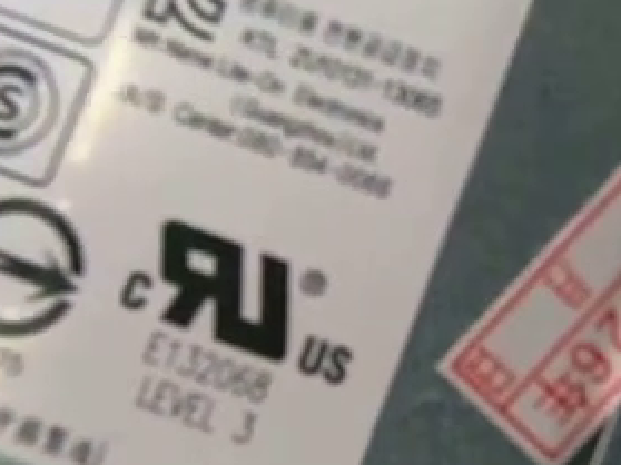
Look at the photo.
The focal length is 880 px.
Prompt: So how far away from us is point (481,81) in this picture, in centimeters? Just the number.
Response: 3.8

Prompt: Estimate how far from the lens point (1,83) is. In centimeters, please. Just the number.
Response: 4.1

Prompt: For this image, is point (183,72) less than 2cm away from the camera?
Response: no

